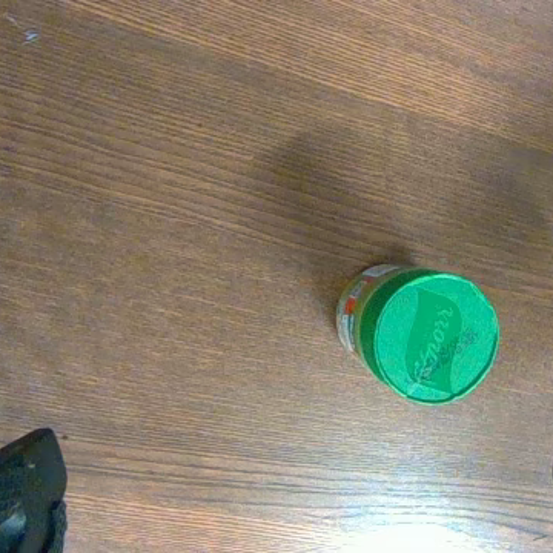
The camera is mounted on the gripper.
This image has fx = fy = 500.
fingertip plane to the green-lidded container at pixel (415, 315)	13.8 centimeters
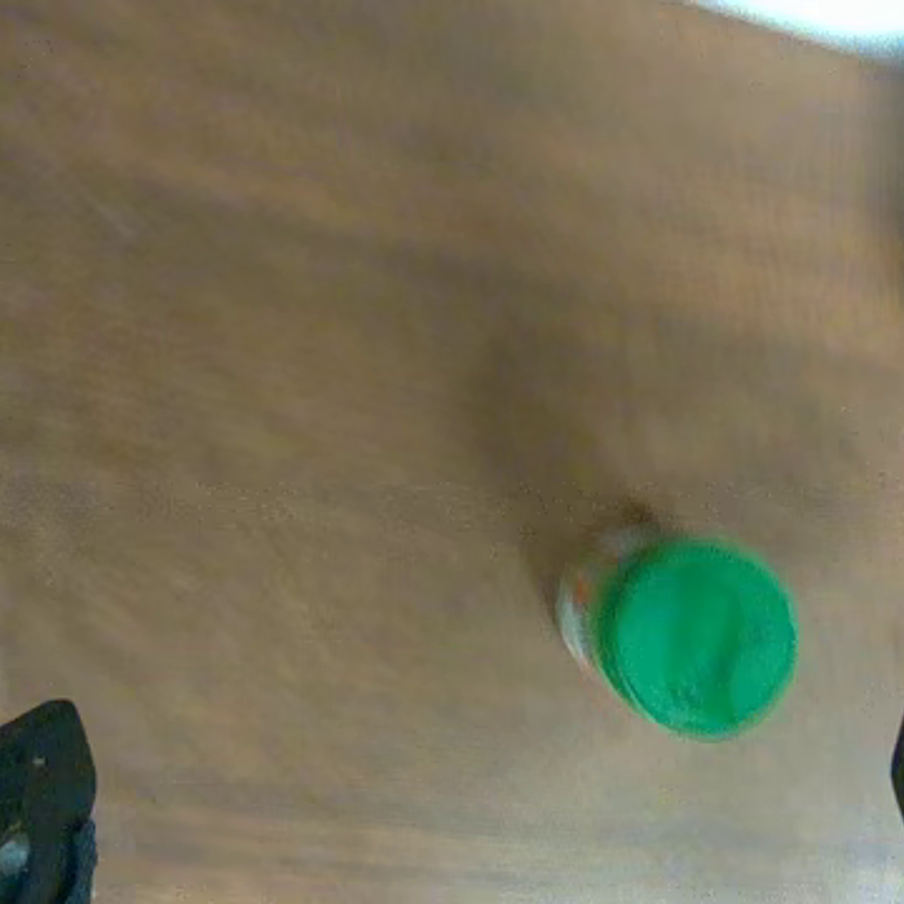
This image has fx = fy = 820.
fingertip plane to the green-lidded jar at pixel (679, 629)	14.8 centimeters
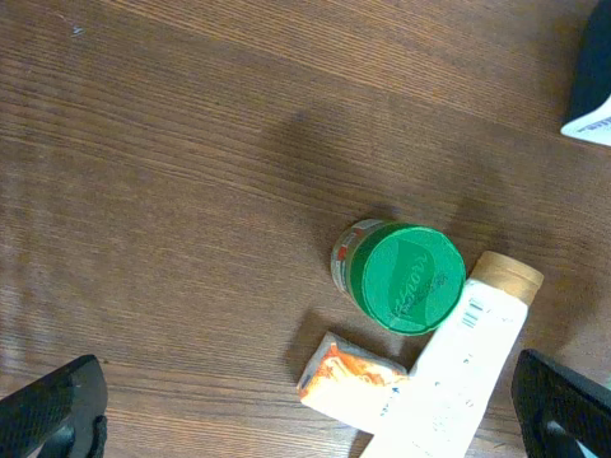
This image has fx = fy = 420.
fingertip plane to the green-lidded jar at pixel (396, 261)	13.8 centimeters
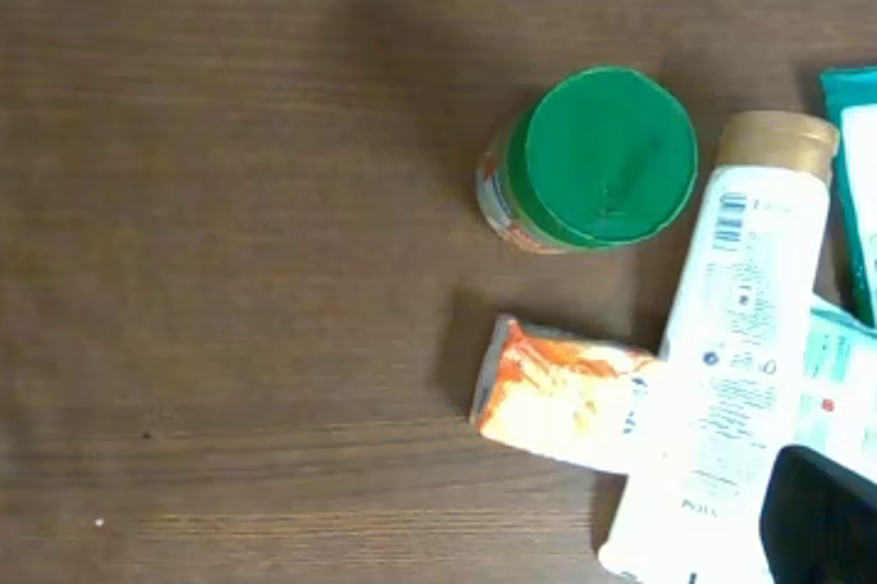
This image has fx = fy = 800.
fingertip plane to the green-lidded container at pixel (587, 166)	19.8 centimeters
